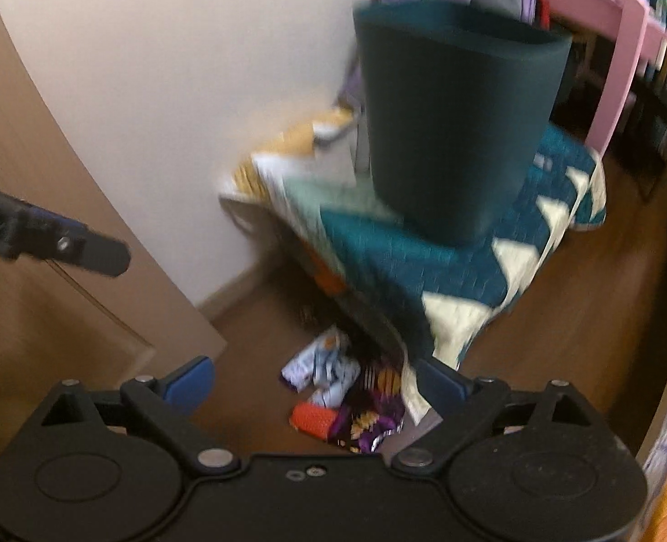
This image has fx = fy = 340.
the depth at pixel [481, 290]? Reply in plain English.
The depth is 0.401 meters.
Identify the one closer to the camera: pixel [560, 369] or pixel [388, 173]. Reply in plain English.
Pixel [388, 173] is closest.
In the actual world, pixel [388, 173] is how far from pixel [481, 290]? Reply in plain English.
About 0.192 meters apart.
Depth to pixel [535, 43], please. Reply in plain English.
Approximately 0.307 meters.
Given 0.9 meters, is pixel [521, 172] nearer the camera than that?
yes
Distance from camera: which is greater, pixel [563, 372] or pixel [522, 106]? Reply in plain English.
I think pixel [563, 372].
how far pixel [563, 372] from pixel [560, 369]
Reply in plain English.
Around 0.012 meters, point to point.
